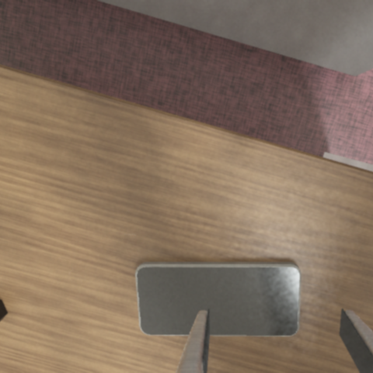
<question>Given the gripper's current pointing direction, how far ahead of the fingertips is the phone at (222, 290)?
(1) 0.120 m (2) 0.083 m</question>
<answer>(1) 0.120 m</answer>
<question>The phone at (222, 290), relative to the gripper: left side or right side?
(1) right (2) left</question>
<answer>(2) left</answer>
